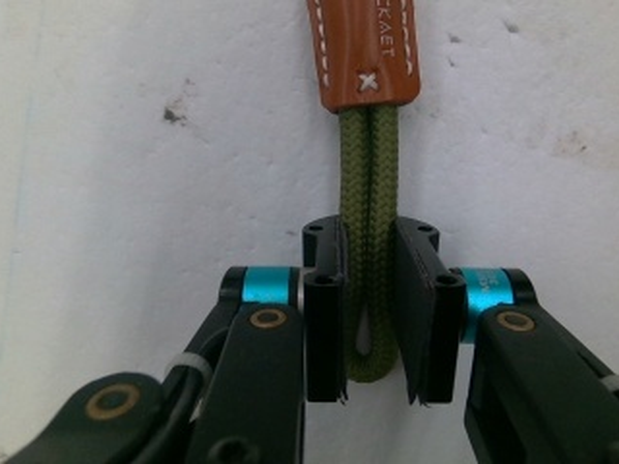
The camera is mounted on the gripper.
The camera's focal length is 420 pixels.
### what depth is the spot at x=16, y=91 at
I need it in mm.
About 117 mm

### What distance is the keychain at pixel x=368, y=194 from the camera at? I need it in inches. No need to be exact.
About 4 in

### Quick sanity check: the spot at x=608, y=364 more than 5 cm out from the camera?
Yep

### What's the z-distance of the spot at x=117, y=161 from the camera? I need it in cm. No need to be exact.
About 12 cm

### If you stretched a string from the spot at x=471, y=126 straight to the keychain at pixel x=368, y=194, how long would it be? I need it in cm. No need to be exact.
About 4 cm

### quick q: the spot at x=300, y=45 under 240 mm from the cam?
Yep

